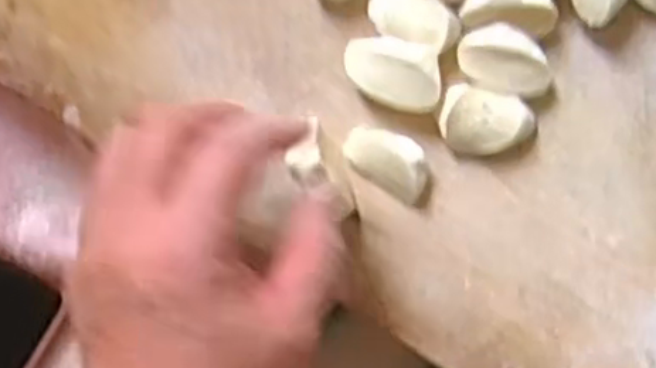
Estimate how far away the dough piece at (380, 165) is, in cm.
39.7
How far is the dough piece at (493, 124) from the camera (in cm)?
39.4
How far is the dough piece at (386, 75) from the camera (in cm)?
39.2
